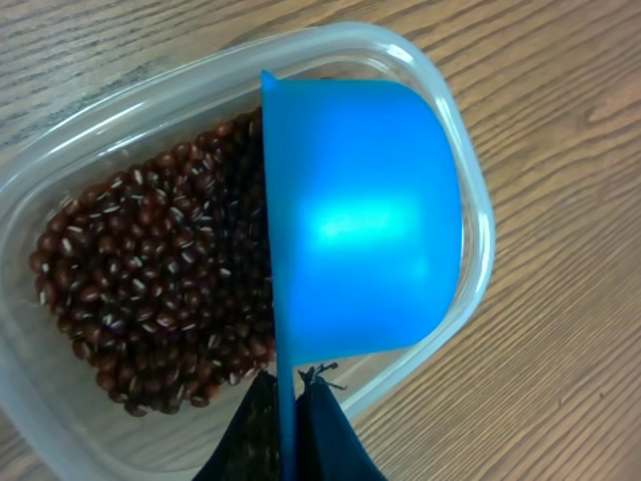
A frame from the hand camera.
[request] Along the optical axis, what's the offset from the spot at <174, 263> to the spot at <508, 115>?
[reply] 101 millimetres
[request] Along the optical axis, what's the offset from the spot at <91, 189> to the spot at <521, 358>?
[reply] 139 millimetres
[request] Along the optical axis, what's the offset from the spot at <253, 271> to the spot at <576, 83>?
[reply] 109 millimetres
[request] distance from camera to the spot at <541, 231>?
[reply] 279 millimetres
